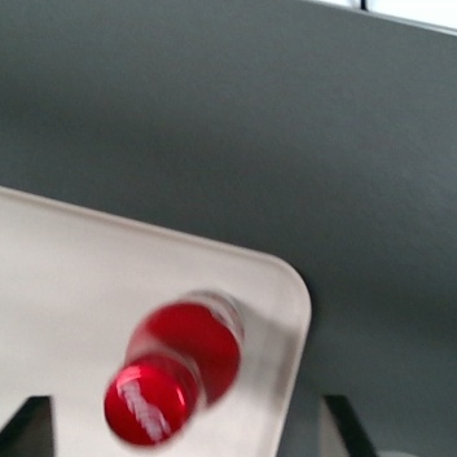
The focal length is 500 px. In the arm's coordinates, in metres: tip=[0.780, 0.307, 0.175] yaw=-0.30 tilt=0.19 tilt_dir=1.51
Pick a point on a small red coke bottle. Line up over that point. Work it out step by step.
Small red coke bottle: at (183, 360)
Going straight down, the gripper lands at: (183, 403)
Gap right in the image ≈ -0.001 m
Gap up in the image ≈ 0.011 m
Image right, in the arm's axes = (cos(yaw), sin(yaw)) = (cos(-0.30), sin(-0.30)) = (0.955, -0.296)
Image up, in the arm's axes = (-sin(yaw), cos(yaw)) = (0.296, 0.955)
Move = gap right * image right + gap up * image up = -0.001 * (0.955, -0.296) + 0.011 * (0.296, 0.955) = (0.002, 0.011) m
New position = tip + move = (0.780, 0.307) + (0.002, 0.011) = (0.782, 0.318) m
Length of the move = sqrt(0.002^2 + 0.011^2) = 0.011 m
Lined up before moving (within 0.02 m)? 0.011 < 0.02, so yes
